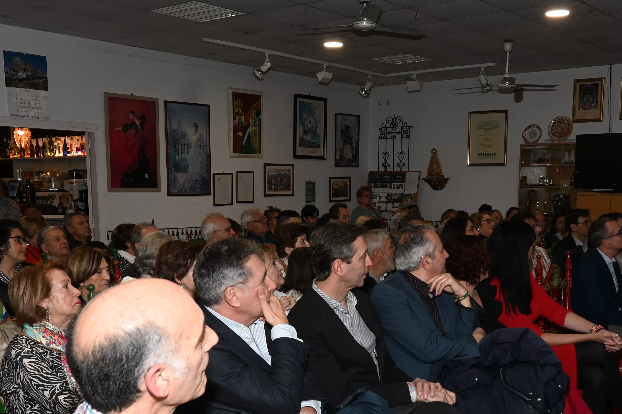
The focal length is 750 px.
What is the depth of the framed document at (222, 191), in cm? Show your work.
Edge pixels: (223, 172), (223, 205)
Physical size ≈ 41.0 cm
Apparent size = 205 − 172 = 33 px
Distance = focal length × physical size ÷ apparent size = 750 × 41.0 ÷ 33 = 931.8 cm
